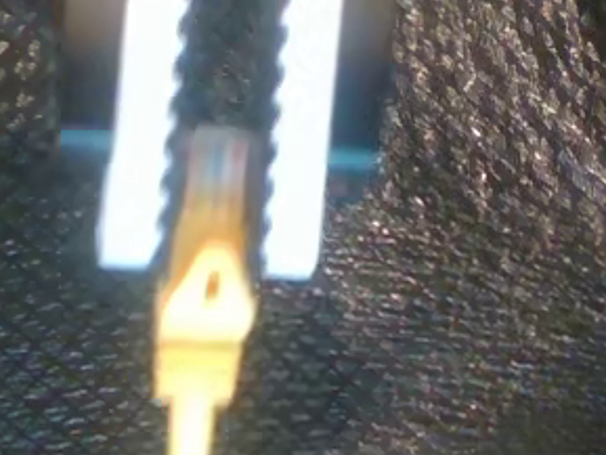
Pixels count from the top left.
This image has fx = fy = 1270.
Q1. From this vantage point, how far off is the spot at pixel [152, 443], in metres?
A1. 0.471 m

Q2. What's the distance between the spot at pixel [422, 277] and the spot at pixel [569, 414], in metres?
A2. 0.077 m

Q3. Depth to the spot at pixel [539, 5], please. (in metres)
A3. 0.508 m

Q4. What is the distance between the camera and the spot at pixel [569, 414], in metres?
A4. 0.489 m

